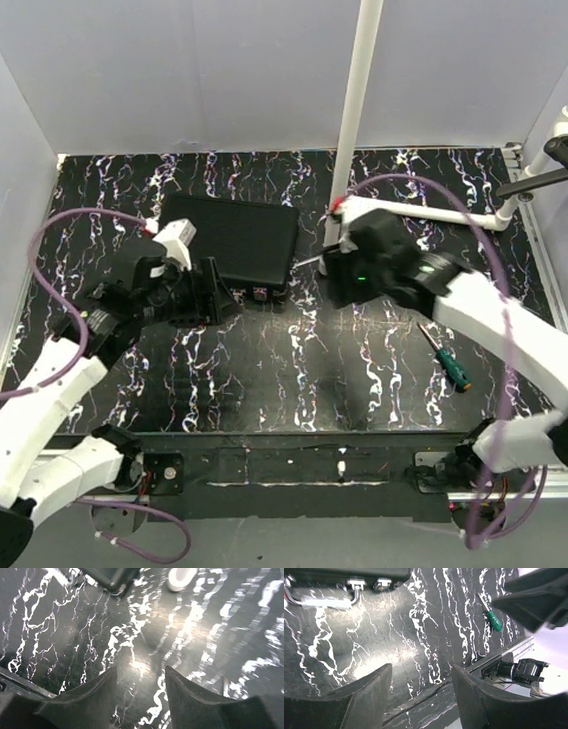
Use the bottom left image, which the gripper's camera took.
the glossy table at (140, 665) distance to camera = 318 millimetres
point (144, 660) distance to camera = 315 millimetres
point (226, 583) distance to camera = 281 millimetres
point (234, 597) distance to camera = 283 millimetres
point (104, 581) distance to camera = 240 millimetres
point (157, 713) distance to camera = 327 millimetres
